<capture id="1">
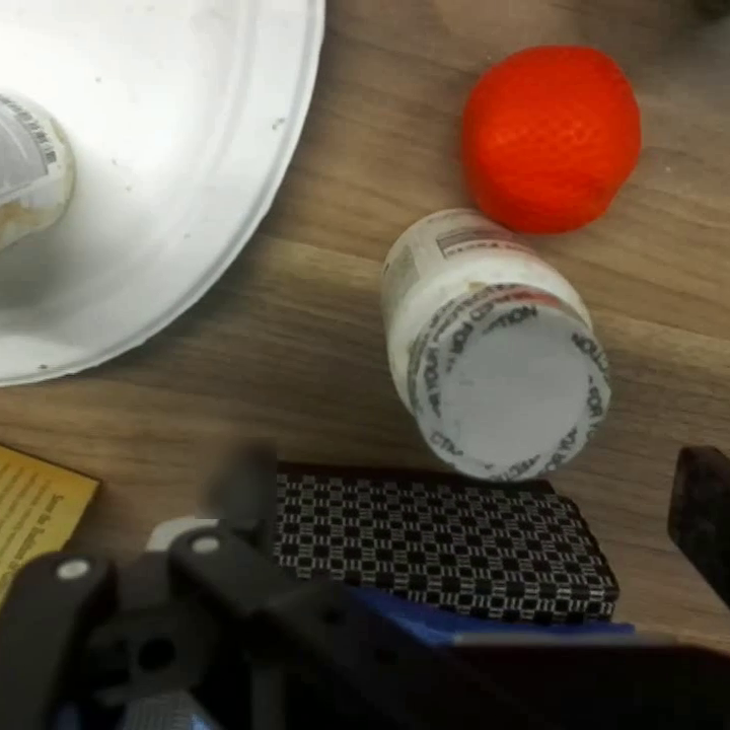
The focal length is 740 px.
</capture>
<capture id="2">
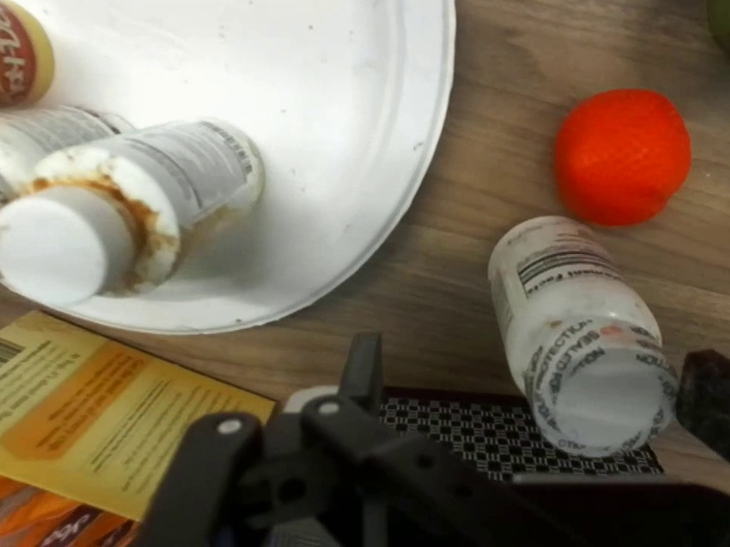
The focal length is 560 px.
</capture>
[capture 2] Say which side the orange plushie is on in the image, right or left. right
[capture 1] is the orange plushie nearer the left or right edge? right
